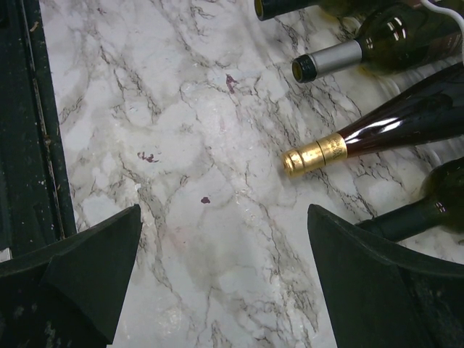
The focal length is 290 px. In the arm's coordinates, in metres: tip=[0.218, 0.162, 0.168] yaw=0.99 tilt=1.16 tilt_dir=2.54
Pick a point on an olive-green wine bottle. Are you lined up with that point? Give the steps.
Olive-green wine bottle: at (440, 208)
Where the gripper would land if lowered vertically: (224, 237)
Offset right in the picture ≈ 0.195 m
Offset up in the picture ≈ 0.018 m
Picture right, in the arm's axes = (cos(yaw), sin(yaw)) = (cos(0.99), sin(0.99)) = (0.549, 0.836)
Picture up, in the arm's axes = (-sin(yaw), cos(yaw)) = (-0.836, 0.549)
Move = offset right × picture right + offset up × picture up = 0.195 × (0.549, 0.836) + 0.018 × (-0.836, 0.549) = (0.092, 0.173) m
Goal = tip + move = (0.218, 0.162) + (0.092, 0.173) = (0.310, 0.335) m
Distance to move = √(0.092² + 0.173²) = 0.196 m
Lined up (within 0.02 m)? 0.196 ≥ 0.02, so no
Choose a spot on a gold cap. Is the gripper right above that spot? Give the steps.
Gold cap: at (307, 159)
Where the gripper would land if lowered vertically: (224, 237)
Offset right in the picture ≈ 0.083 m
Offset up in the picture ≈ 0.074 m
Picture right, in the arm's axes = (cos(yaw), sin(yaw)) = (cos(0.99), sin(0.99)) = (0.549, 0.836)
Picture up, in the arm's axes = (-sin(yaw), cos(yaw)) = (-0.836, 0.549)
Move = offset right × picture right + offset up × picture up = 0.083 × (0.549, 0.836) + 0.074 × (-0.836, 0.549) = (-0.016, 0.110) m
Goal = tip + move = (0.218, 0.162) + (-0.016, 0.110) = (0.202, 0.272) m
Distance to move = √((-0.016)² + 0.110²) = 0.111 m
Lined up (within 0.02 m)? 0.111 ≥ 0.02, so no
